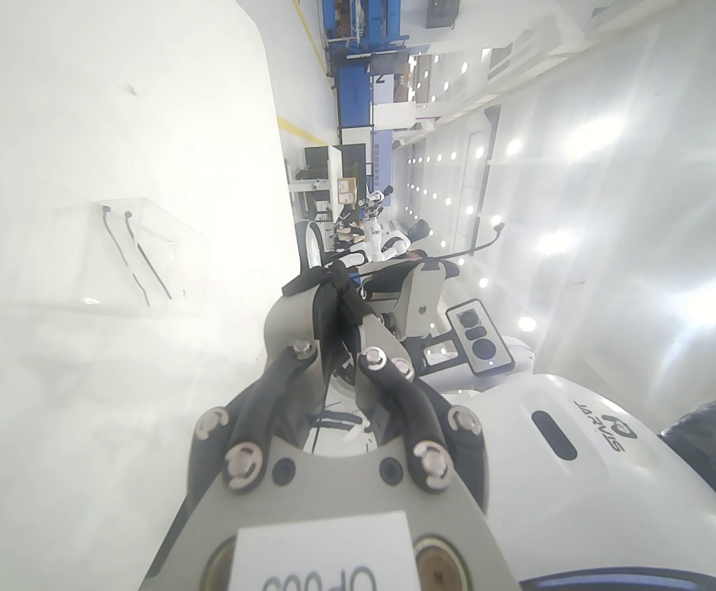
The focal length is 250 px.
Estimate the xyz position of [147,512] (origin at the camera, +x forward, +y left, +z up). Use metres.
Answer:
(0.249, 0.197, -0.218)

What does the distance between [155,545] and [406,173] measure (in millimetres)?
7695

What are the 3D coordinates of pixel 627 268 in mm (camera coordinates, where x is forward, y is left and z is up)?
(3282, -3724, 323)

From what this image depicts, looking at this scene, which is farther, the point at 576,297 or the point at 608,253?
the point at 576,297

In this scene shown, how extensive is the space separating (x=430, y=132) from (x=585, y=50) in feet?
10.947

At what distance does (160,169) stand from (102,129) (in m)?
0.061

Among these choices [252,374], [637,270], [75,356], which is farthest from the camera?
[637,270]

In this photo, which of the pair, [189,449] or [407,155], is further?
[407,155]

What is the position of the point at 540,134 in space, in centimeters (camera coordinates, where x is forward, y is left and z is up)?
(419.5, -330.1, 267.0)

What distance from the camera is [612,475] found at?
0.288m

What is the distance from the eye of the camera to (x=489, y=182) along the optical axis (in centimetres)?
538.1

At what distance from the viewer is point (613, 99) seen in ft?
10.500

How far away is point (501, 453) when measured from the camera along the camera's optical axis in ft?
1.174

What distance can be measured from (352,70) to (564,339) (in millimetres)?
6652

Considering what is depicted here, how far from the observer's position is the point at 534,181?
436.0 centimetres

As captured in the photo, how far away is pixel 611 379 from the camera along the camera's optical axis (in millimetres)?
3594

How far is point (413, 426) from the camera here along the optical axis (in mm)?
70

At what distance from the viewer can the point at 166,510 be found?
0.272m

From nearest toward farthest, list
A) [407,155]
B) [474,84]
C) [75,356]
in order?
1. [75,356]
2. [474,84]
3. [407,155]

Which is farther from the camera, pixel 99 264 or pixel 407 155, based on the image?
pixel 407 155

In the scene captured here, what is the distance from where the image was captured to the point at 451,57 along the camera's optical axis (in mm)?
5401

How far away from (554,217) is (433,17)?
12.654 ft

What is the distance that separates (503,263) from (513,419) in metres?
5.668
